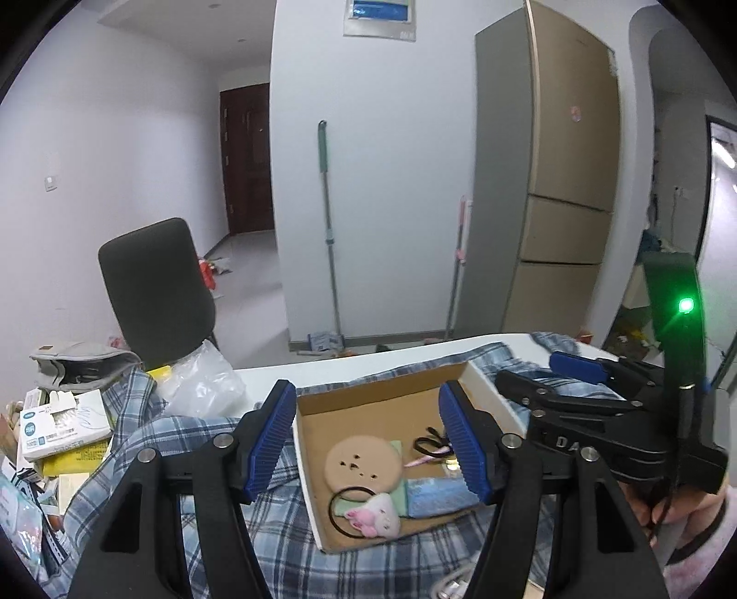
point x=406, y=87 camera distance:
966mm
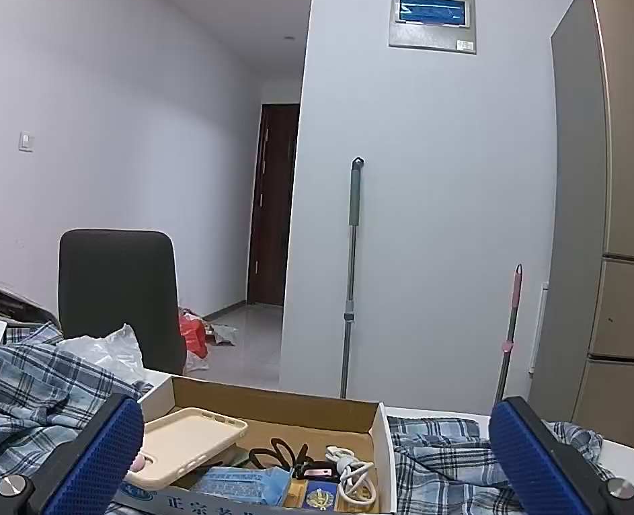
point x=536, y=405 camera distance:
1206mm
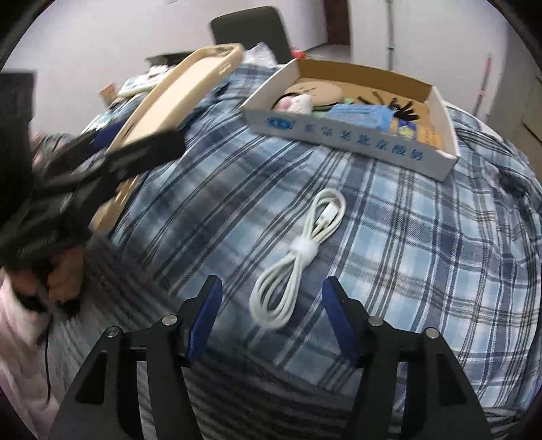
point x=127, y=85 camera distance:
343mm
